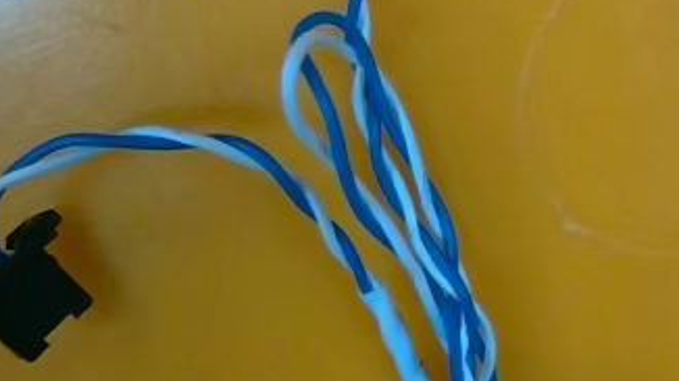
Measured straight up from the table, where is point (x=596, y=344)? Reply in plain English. Its height is 0 millimetres.
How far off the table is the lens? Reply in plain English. It's 80 millimetres up.
